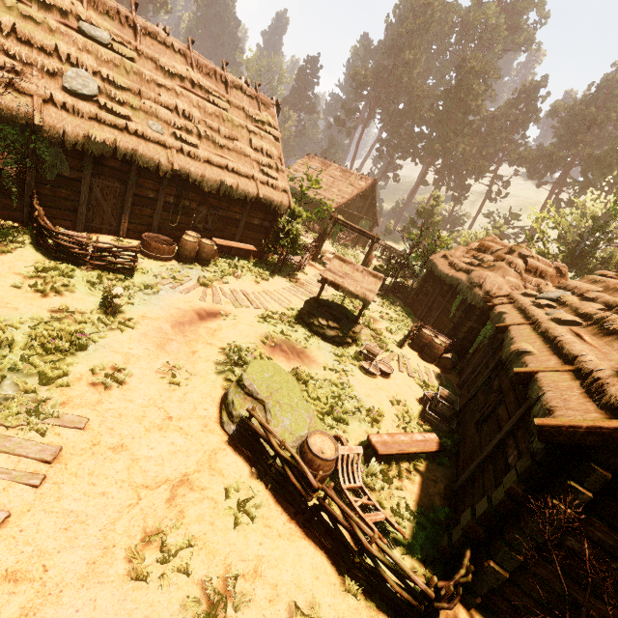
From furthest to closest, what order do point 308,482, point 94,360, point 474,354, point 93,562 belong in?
point 474,354 → point 94,360 → point 308,482 → point 93,562

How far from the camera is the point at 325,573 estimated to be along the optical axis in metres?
4.73

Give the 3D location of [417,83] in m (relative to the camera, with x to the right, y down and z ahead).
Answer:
(20.07, -41.66, 57.09)

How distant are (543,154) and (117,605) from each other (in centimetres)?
6701

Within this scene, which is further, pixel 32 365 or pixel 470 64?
pixel 470 64

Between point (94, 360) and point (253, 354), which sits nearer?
point (94, 360)

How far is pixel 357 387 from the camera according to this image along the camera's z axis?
984 cm

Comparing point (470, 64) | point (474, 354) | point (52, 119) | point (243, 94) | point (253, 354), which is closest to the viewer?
point (253, 354)

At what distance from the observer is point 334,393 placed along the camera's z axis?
9023mm

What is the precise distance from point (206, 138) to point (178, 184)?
249 centimetres

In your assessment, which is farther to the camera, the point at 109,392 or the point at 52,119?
the point at 52,119

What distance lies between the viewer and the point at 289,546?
4.91 meters

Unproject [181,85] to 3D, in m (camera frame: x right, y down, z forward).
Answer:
(-5.42, -9.47, 13.09)

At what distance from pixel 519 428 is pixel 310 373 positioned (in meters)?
5.22

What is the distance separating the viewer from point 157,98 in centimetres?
1203

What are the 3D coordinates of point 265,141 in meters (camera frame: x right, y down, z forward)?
(-2.28, -8.70, 16.05)

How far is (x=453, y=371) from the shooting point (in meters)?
14.4

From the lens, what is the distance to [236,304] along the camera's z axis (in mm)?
11586

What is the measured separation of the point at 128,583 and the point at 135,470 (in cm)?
163

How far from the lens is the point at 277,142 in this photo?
16750 mm

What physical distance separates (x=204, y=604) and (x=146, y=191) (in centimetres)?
1295

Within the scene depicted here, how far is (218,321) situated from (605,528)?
9.44 metres

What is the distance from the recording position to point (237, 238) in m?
15.9
